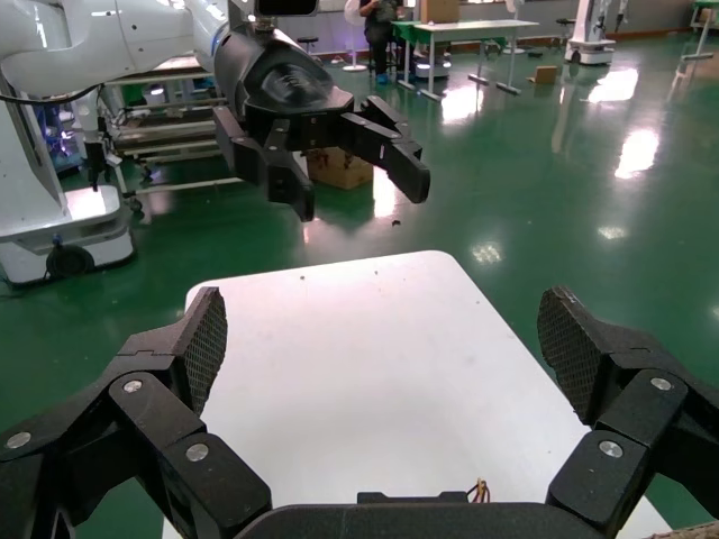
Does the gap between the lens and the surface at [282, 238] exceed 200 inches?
No
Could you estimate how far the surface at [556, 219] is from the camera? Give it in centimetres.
267 centimetres
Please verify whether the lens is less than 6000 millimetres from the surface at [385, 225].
Yes
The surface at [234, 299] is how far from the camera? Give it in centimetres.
93 centimetres
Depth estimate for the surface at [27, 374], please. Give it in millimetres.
1752 millimetres
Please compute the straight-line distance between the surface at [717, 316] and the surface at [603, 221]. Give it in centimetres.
80 centimetres
